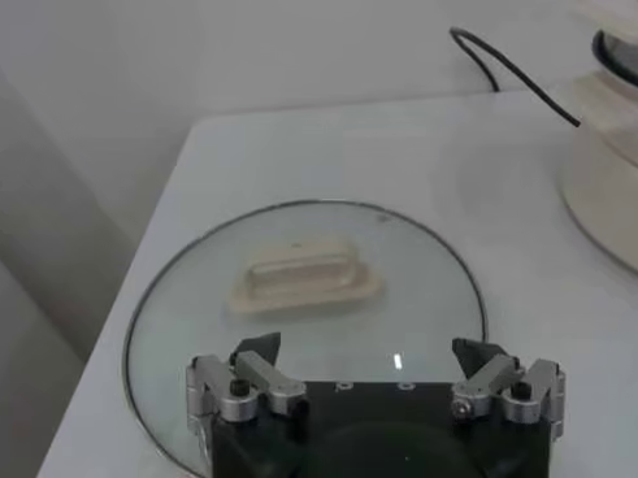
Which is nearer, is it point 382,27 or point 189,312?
point 189,312

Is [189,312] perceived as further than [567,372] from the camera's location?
Yes

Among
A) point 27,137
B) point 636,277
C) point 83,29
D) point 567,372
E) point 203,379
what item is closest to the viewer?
point 203,379

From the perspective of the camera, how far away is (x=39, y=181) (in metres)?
0.687

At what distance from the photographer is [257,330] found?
12.94 inches

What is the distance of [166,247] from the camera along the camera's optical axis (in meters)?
0.423

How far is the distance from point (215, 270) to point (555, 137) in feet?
1.453

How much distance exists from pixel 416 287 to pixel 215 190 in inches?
10.23

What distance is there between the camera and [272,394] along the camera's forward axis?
0.153m

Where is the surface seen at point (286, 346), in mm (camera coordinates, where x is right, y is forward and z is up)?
(-24, 319, -79)

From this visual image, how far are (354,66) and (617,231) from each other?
0.405 m

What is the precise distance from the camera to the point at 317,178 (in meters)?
0.491

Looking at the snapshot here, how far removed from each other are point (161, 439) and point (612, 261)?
0.382 meters

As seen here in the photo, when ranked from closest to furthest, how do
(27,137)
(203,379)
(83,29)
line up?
(203,379) → (83,29) → (27,137)

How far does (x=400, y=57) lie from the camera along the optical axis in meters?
0.596

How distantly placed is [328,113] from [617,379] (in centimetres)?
47.6

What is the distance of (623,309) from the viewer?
319 mm

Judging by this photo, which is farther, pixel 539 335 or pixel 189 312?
pixel 189 312

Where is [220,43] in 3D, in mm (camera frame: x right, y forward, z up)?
(-131, 575, 259)

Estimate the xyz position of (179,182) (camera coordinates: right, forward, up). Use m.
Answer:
(-0.161, 0.509, 0.066)

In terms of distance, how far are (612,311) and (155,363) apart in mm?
351

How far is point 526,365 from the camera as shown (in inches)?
11.53

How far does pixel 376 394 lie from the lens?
0.525ft
